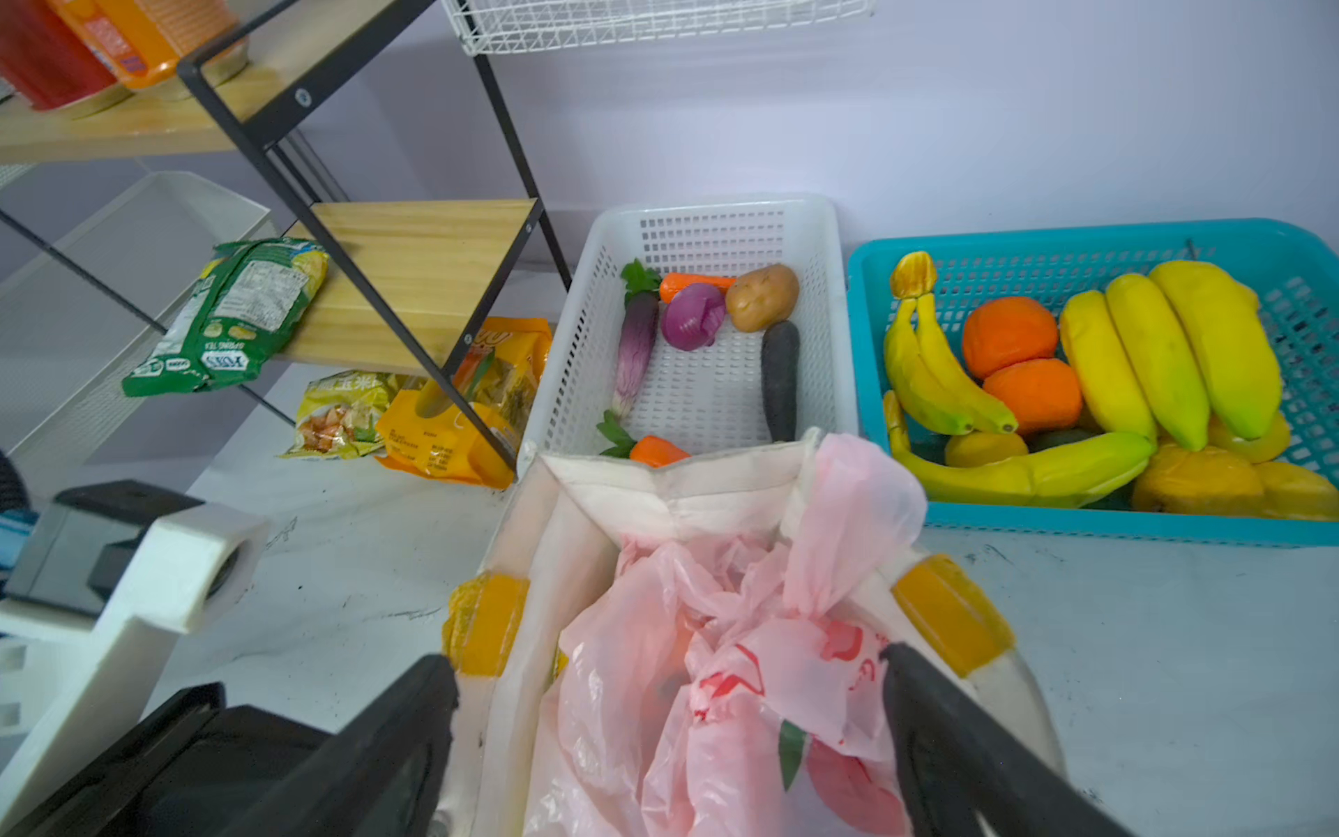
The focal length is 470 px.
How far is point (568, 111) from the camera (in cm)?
51.7
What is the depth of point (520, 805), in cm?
19.0
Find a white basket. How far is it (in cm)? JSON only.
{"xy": [826, 238], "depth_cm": 45.9}
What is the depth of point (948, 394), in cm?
40.2
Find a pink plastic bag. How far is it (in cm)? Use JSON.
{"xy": [724, 688], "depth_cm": 19.4}
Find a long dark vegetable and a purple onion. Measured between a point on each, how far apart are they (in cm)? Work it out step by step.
Long dark vegetable: at (780, 376), depth ≈ 45.8 cm
Purple onion: at (691, 315), depth ≈ 48.9 cm
Offset in the image plane ≈ 10.4 cm
Depth offset = 48.9 − 45.8 = 3.1 cm
Straight-line distance = √(offset in the image plane² + depth offset²) = √(10.4² + 3.1²) = 10.9 cm
